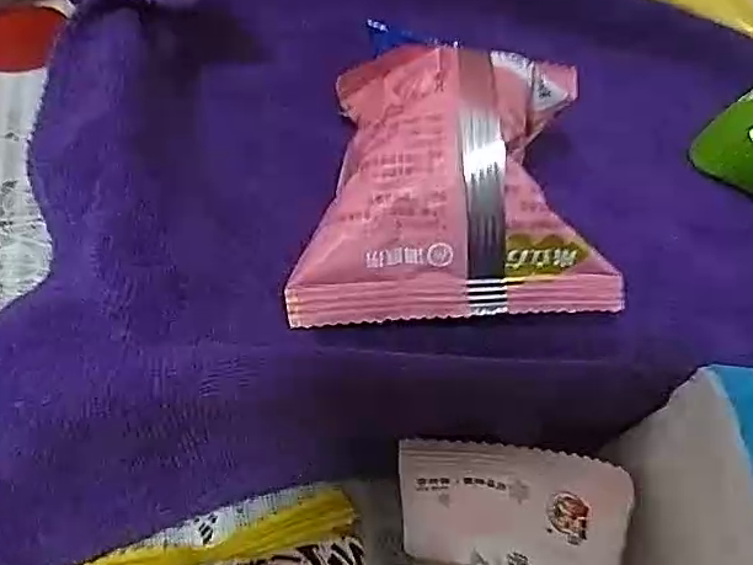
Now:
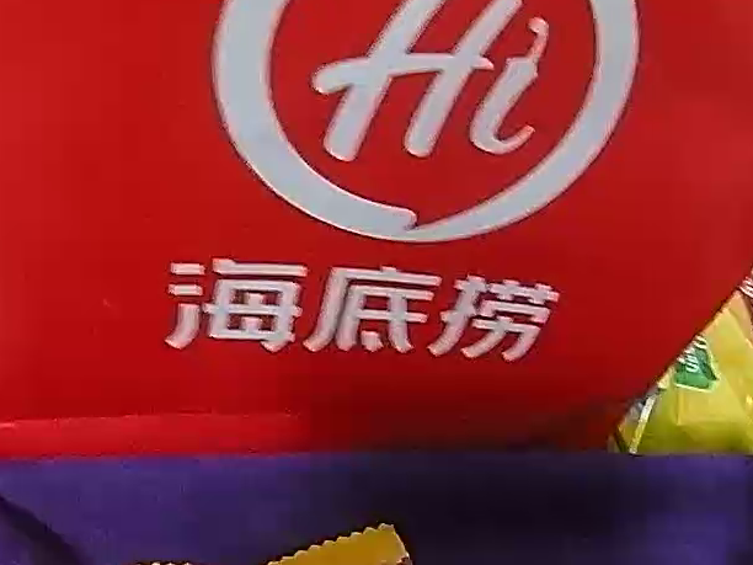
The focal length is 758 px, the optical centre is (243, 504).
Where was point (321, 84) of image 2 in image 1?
out of view
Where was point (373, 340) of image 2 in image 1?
out of view
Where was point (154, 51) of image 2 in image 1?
out of view
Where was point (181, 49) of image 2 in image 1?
out of view
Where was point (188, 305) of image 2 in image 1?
out of view
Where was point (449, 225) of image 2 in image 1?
out of view
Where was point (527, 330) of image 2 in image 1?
out of view
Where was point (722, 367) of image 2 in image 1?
out of view
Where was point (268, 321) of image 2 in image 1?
out of view
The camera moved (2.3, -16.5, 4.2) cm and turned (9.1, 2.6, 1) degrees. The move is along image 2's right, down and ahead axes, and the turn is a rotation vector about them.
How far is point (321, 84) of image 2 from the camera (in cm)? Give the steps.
Same point in image 1: out of view, so can't triangulate
Estimated depth ≈ 12.1 cm
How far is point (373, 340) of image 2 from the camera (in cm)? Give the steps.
Same point in image 1: out of view, so can't triangulate
Estimated depth ≈ 18.2 cm
